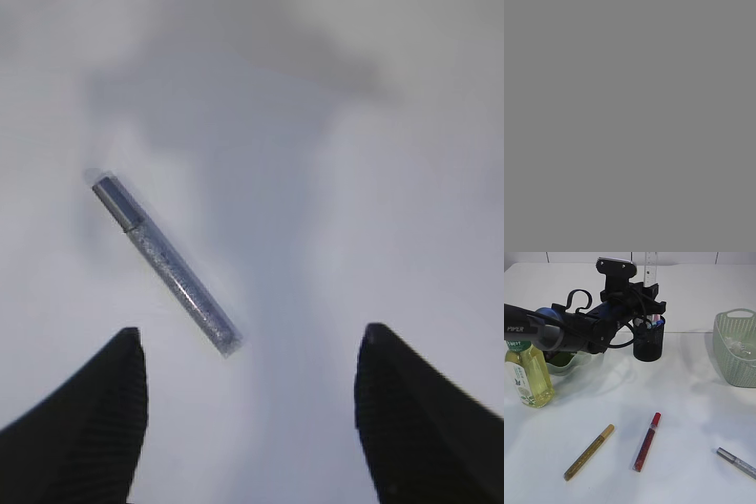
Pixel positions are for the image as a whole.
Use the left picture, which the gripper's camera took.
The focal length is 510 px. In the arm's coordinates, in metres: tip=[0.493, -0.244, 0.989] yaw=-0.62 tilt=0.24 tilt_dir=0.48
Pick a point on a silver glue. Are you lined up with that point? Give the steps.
Silver glue: pixel (169, 268)
Spot straight below the gripper: (206, 207)
Offset right in the picture: about -0.024 m
Offset up in the picture: about -0.034 m
Picture right, in the arm's axes = (cos(yaw), sin(yaw)) = (cos(-0.62), sin(-0.62)) = (0.814, -0.581)
Picture up, in the arm's axes = (-sin(yaw), cos(yaw)) = (0.581, 0.814)
Move = offset right * picture right + offset up * picture up = -0.024 * (0.814, -0.581) + (-0.034) * (0.581, 0.814) = (-0.039, -0.014) m
New position = tip + move = (0.493, -0.244) + (-0.039, -0.014) = (0.454, -0.258) m
Length of the move = sqrt((-0.039)^2 + (-0.014)^2) = 0.041 m
Lined up (within 0.02 m)? 0.041 >= 0.02, so no
